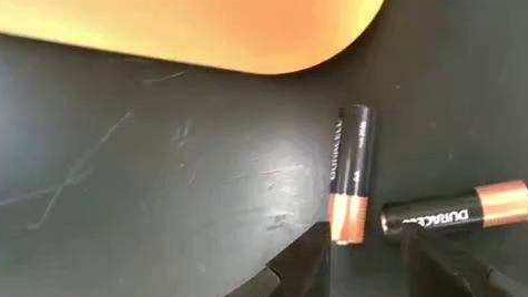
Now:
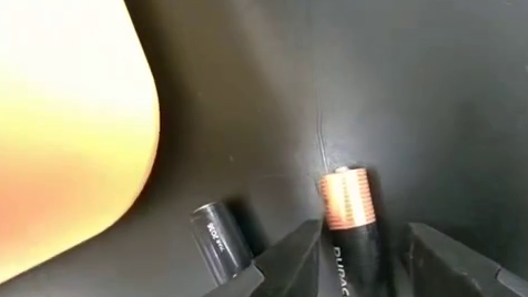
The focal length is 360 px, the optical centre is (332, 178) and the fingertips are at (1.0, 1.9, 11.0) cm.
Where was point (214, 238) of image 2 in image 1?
[359, 135]
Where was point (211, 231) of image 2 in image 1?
[361, 127]
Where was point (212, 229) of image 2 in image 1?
[362, 127]
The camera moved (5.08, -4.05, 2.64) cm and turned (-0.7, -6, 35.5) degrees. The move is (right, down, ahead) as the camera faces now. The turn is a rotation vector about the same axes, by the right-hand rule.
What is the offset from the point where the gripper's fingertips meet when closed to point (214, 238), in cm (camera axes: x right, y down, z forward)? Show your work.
Same point in image 1: (359, 135)
Lens distortion: small
Without the rotation = (359, 135) rotated by (0.7, 6, -35.5) degrees = (363, 111)
Disparity in x = 363 - 214 = 149 px
Pixels from centre = 363 - 332 = 31 px
Depth = (focal length × move right - pixels from centre × move ahead) / disparity = (360 × 5.08 - 31 × 2.64) / 149 = (1828.8 - 81.84) / 149 = 1746.96 / 149 = 11.7 cm
Right of the camera = (x - centre x) × depth / focal length = (214 - 332) × 11.7 / 360 = -3.8 cm
Down from the camera = (y - centre y) × depth / focal length = (238 - 178) × 11.7 / 360 = 1.9 cm
From the fingertips = (right, down, depth) - fingertips = (-3.8, 1.9, 11.7) - (1.0, 1.9, 11.0) = (-4.8, 0.0, 0.7) cm
Between the fingers? maybe
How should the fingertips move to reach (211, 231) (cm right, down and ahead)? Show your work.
Same point in image 1: (361, 127)
Lens distortion: small
Without the rotation = (361, 127) rotated by (0.7, 6, -35.5) degrees = (360, 103)
Disparity in x = 360 - 211 = 149 px
Pixels from centre = 360 - 332 = 28 px
Depth = (focal length × move right - pixels from centre × move ahead) / disparity = (360 × 5.08 - 28 × 2.64) / 149 = (1828.8 - 73.92) / 149 = 1754.88 / 149 = 11.8 cm
Right of the camera = (x - centre x) × depth / focal length = (211 - 332) × 11.8 / 360 = -4.0 cm
Down from the camera = (y - centre y) × depth / focal length = (231 - 178) × 11.8 / 360 = 1.7 cm
From the fingertips = (right, down, depth) - fingertips = (-4.0, 1.7, 11.8) - (1.0, 1.9, 11.0) = (-5.0, -0.2, 0.8) cm
Between the fingers? no
